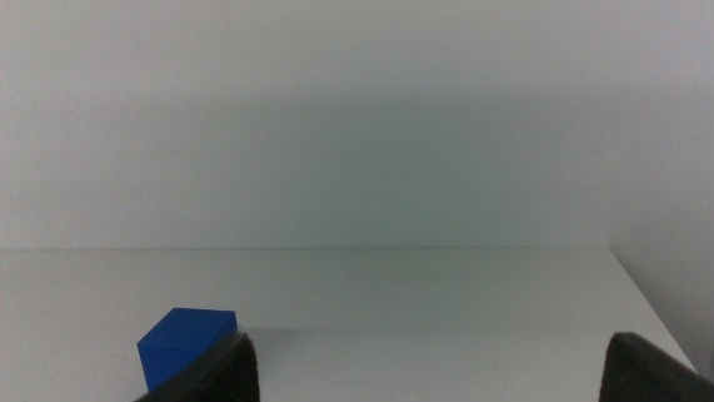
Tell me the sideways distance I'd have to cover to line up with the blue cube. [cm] 15 centimetres to the left
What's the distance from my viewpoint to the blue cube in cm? Roughly 39 centimetres
